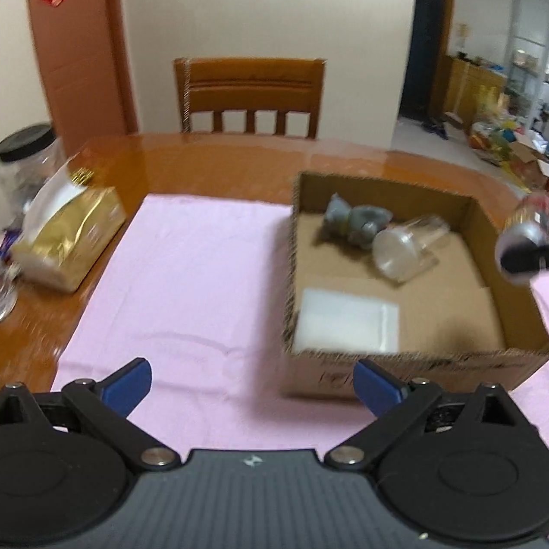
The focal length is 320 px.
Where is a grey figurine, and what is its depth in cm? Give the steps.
Location: (358, 224)
Endpoints: (347, 240), (362, 204)
Size in the image = √((362 − 347)² + (240 − 204)²) = 39 px
Real size ≈ 4.3 cm
Distance = focal length × real size ÷ size in the image = 320 × 4.3 ÷ 39 = 35.3 cm
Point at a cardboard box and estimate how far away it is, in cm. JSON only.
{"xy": [470, 327], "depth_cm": 27.6}
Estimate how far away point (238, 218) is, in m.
0.41
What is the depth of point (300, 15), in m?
1.34
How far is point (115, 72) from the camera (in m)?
1.59
